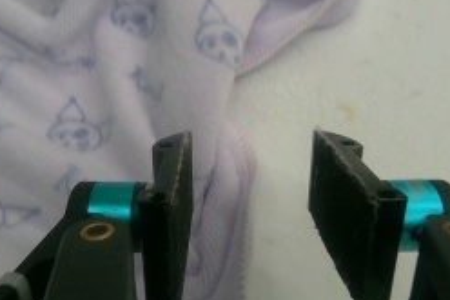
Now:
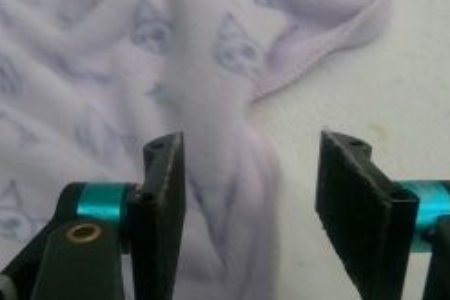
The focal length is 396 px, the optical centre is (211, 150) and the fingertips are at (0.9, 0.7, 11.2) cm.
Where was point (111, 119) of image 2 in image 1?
[87, 104]
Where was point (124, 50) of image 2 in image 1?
[103, 30]
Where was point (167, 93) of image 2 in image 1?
[147, 80]
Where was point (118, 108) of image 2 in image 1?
[95, 91]
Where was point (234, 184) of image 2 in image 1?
[212, 174]
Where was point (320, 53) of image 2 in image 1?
[291, 35]
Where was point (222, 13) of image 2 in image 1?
out of view
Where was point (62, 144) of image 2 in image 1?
[29, 128]
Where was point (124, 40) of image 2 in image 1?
[104, 20]
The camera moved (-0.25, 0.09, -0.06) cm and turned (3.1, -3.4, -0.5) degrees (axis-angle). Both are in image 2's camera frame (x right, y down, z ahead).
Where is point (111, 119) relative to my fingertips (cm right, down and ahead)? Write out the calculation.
Match in image 1: (87, 104)
Lens distortion: small
Without the rotation = (87, 104) rotated by (-3.1, 3.4, 0.5) degrees = (113, 125)
Shift in y = 125 − 119 = 6 px, too small to triangulate
Estimated depth ≈ 15.3 cm
Right of the camera = (x − centre x) × depth ÷ focal length = (111 − 211) × 15.3 ÷ 396 = -3.9 cm
Down from the camera = (y − centre y) × depth ÷ focal length = (119 − 150) × 15.3 ÷ 396 = -1.2 cm
Offset = (right, down, depth) − fingertips = (-3.9, -1.2, 15.3) − (0.9, 0.7, 11.2) = (-4.8, -1.9, 4.1) cm
Between the fingers? no
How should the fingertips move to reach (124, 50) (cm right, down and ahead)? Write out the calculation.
Match in image 1: (103, 30)
Lens distortion: small
Without the rotation = (103, 30) rotated by (-3.1, 3.4, 0.5) degrees = (130, 54)
Shift in x = 130 − 124 = 6 px, too small to triangulate
Estimated depth ≈ 16.9 cm
Right of the camera = (x − centre x) × depth ÷ focal length = (124 − 211) × 16.9 ÷ 396 = -3.7 cm
Down from the camera = (y − centre y) × depth ÷ focal length = (50 − 150) × 16.9 ÷ 396 = -4.3 cm
Offset = (right, down, depth) − fingertips = (-3.7, -4.3, 16.9) − (0.9, 0.7, 11.2) = (-4.6, -5.0, 5.7) cm
Between the fingers? no
